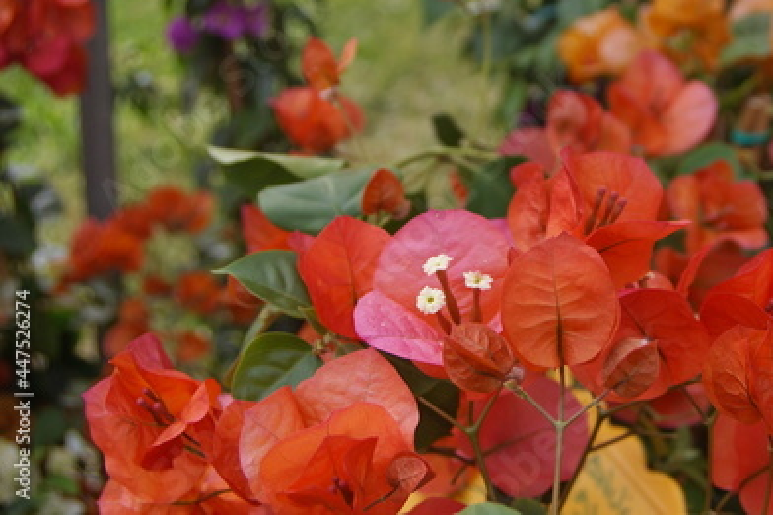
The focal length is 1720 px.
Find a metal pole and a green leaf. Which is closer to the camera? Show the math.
Metal pole: at (97, 70), depth ≈ 130.2 cm
Green leaf: at (269, 168), depth ≈ 78.7 cm
Compare the depths: 78.7 < 130.2
Closer to the camera: green leaf
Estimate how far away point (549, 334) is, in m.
0.646
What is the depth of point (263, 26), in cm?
134.4
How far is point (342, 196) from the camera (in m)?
0.739
